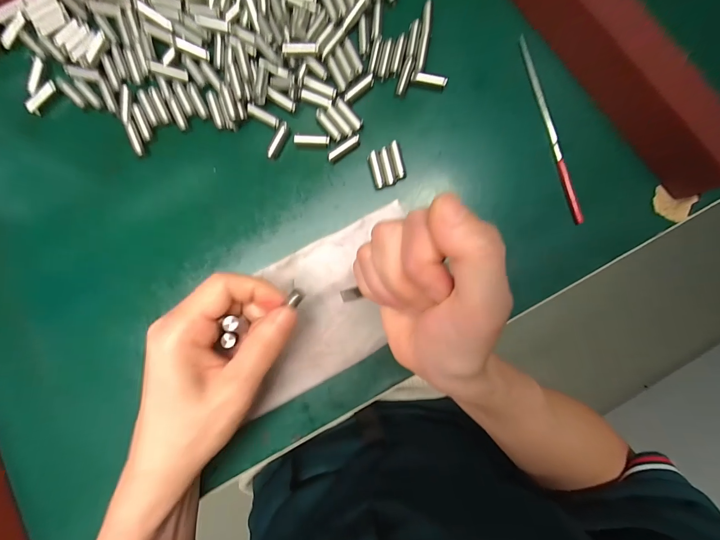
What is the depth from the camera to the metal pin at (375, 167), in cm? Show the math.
Edge pixels: (371, 150), (380, 189)
Physical span across the line of sight ≈ 2.8 cm
Apparent span = √((380 - 371)² + (189 - 150)²) = 40 px
Focal length ≈ 320 px
Distance from the camera = focal length × physical span / apparent span = 320 × 2.8 / 40 = 22.4 cm
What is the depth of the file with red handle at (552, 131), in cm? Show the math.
Edge pixels: (520, 35), (580, 224)
Physical span across the line of sight ≈ 13.9 cm
Apparent span = √((580 - 520)² + (224 - 35)²) = 198 px
Distance from the camera = focal length × physical span / apparent span = 320 × 13.9 / 198 = 22.5 cm
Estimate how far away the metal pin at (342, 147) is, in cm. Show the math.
Edge pixels: (328, 159), (359, 137)
Physical span across the line of sight ≈ 2.7 cm
Apparent span = √((359 - 328)² + (159 - 137)²) = 38 px
Distance from the camera = focal length × physical span / apparent span = 320 × 2.7 / 38 = 22.7 cm
